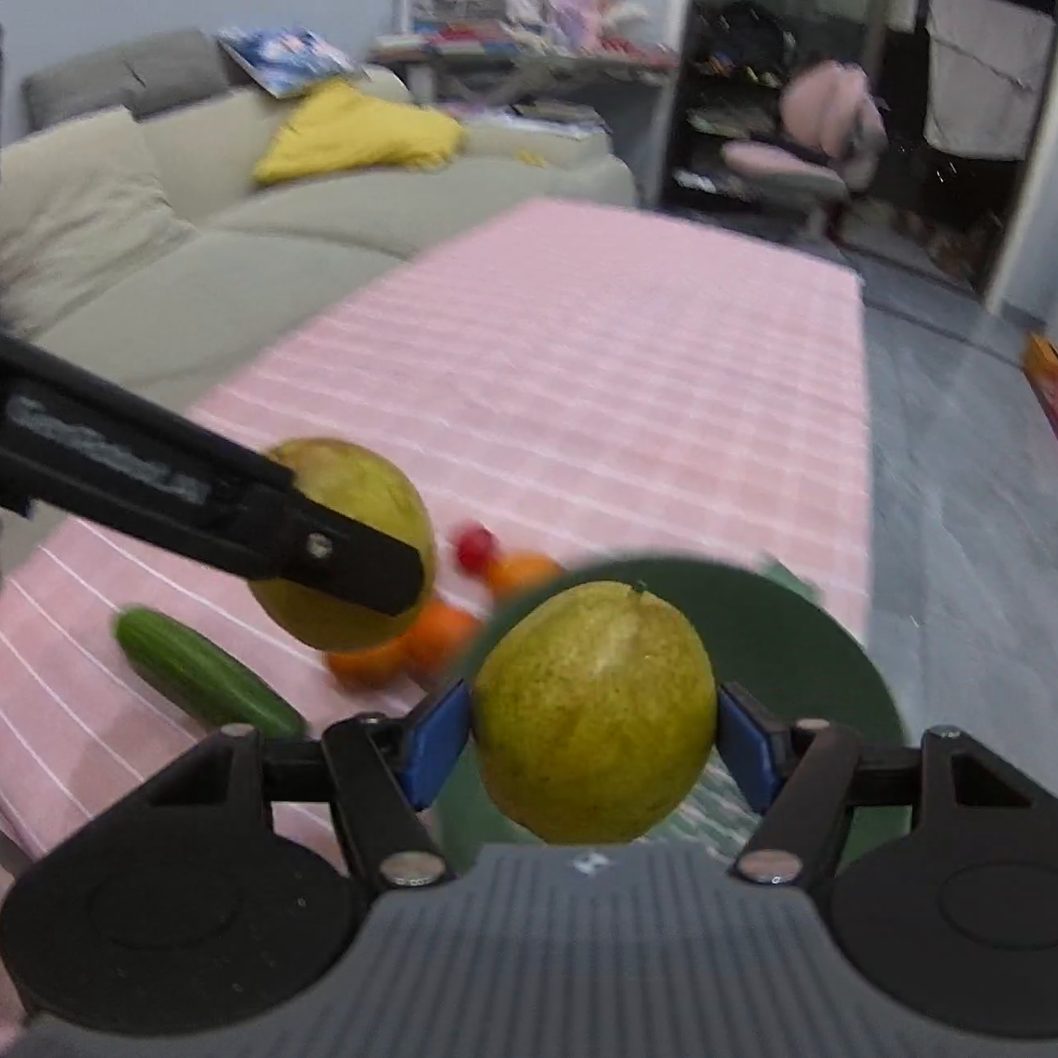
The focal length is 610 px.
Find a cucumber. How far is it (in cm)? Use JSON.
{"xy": [203, 676], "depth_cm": 26.7}
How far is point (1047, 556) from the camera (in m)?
1.109
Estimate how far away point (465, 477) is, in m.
0.449
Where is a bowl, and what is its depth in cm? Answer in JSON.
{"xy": [814, 652], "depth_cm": 28.6}
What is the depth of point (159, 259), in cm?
76.6
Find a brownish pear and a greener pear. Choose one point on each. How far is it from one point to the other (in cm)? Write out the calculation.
Brownish pear: pixel (358, 497), depth ≈ 14.7 cm
Greener pear: pixel (594, 701), depth ≈ 11.2 cm
Difference across the image ≈ 7.3 cm
Depth difference = 14.7 - 11.2 = 3.5 cm
Straight-line distance = √(difference across the image² + depth difference²) = √(7.3² + 3.5²) = 8.1 cm
